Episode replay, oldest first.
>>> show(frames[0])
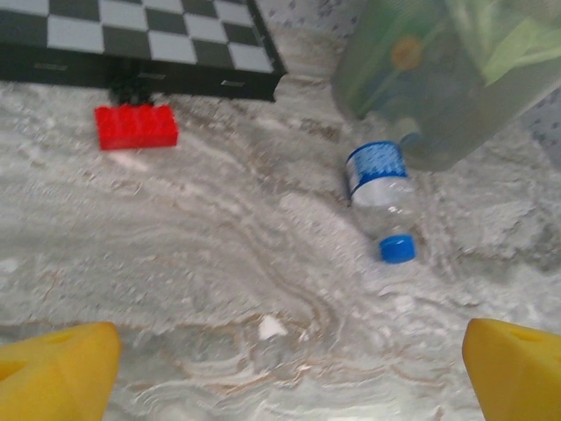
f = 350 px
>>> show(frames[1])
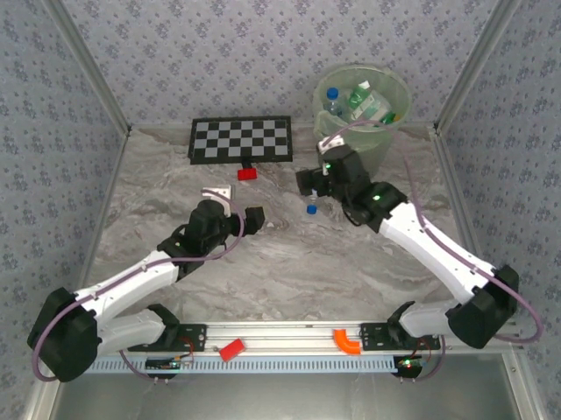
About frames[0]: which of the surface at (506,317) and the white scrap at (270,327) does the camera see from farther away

surface at (506,317)

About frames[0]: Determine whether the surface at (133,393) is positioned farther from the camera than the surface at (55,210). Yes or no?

no

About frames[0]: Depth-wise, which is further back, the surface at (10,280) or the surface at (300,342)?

surface at (300,342)

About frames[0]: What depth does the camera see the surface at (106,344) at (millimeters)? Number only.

88

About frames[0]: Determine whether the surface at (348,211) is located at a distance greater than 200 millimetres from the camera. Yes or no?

yes

